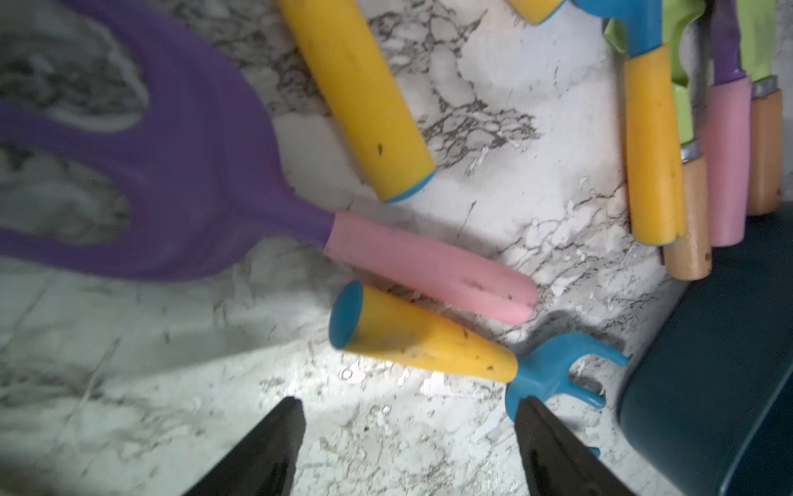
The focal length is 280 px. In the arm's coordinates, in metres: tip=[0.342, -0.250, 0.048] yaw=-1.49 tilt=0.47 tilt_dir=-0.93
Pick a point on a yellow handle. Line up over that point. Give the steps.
Yellow handle: at (656, 199)
Where the gripper would land: (373, 350)
Offset right in the picture: about 0.157 m
Offset up in the picture: about 0.063 m
Picture right, in the arm's axes = (cos(yaw), sin(yaw)) = (cos(-1.49), sin(-1.49)) = (0.081, -0.997)
Picture up, in the arm's axes = (-sin(yaw), cos(yaw)) = (0.997, 0.081)
Move = offset right * picture right + offset up * picture up = 0.157 * (0.081, -0.997) + 0.063 * (0.997, 0.081) = (0.076, -0.151) m
New position = tip + move = (0.342, -0.250) + (0.076, -0.151) = (0.418, -0.401) m
Distance to move = sqrt(0.076^2 + (-0.151)^2) = 0.169 m
Lined up to begin with (within 0.02 m)? 0.169 >= 0.02, so no
